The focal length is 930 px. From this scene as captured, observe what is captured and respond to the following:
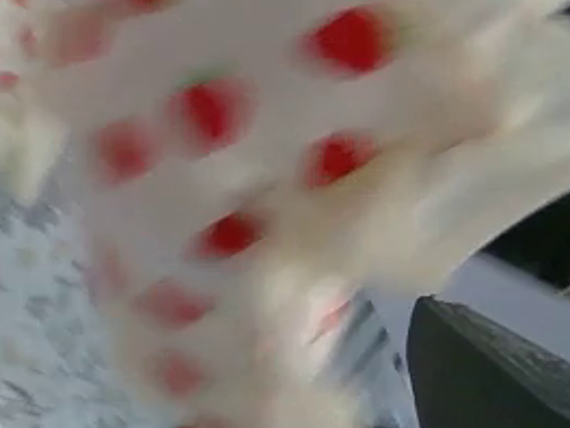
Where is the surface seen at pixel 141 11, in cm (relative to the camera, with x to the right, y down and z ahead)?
(-3.5, -4.8, 21.9)

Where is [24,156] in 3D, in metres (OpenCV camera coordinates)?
(-0.140, -0.031, 0.483)

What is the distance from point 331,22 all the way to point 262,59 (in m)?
0.02

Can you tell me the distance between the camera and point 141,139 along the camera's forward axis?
229mm

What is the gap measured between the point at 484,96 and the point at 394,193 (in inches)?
1.19

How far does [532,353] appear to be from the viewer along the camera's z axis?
119mm

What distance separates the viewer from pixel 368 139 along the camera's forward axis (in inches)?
8.73

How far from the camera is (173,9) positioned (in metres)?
0.22

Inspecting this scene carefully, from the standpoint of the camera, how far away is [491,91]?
21.5 cm

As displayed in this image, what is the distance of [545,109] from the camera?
0.22m

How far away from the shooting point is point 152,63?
222 mm

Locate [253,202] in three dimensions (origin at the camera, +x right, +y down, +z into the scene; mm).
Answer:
(-9, -3, 229)

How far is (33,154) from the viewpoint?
19.24 inches

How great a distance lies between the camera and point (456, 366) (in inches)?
5.18
